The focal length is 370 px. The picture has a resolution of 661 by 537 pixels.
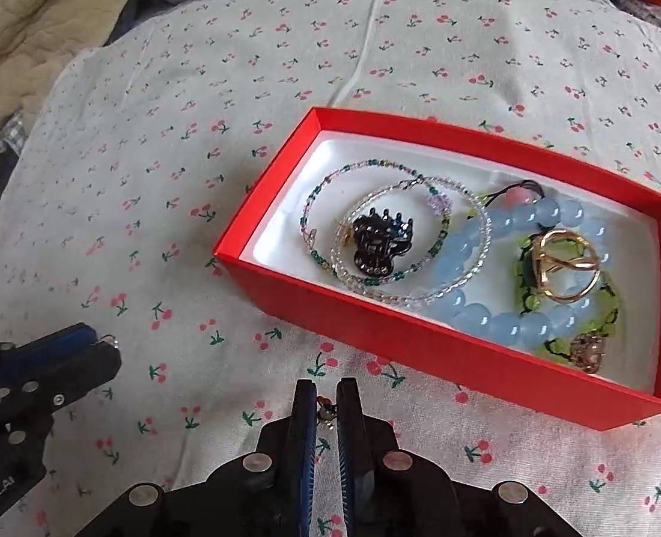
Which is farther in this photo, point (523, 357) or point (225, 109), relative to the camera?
point (225, 109)

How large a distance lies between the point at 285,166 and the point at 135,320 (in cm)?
11.8

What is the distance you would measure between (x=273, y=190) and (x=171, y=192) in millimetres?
118

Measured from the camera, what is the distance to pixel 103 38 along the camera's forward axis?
0.520m

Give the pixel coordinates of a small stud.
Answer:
(325,409)

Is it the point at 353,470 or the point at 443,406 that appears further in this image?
the point at 443,406

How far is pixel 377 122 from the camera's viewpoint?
163mm

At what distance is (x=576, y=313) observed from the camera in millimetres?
109

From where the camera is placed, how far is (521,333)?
111 millimetres

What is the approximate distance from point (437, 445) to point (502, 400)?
0.112 ft

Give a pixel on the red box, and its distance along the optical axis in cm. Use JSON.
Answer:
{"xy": [421, 347], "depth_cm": 12.3}

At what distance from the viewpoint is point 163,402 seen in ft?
0.523

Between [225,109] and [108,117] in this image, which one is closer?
[225,109]

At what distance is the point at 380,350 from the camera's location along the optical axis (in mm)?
151

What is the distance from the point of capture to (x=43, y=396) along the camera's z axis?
10.0cm

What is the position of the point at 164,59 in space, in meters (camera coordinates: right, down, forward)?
(-0.193, -0.251, 0.356)

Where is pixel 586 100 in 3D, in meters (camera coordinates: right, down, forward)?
(0.194, -0.133, 0.212)

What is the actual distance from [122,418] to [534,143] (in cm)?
27.7

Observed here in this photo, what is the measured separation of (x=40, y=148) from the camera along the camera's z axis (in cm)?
42.2
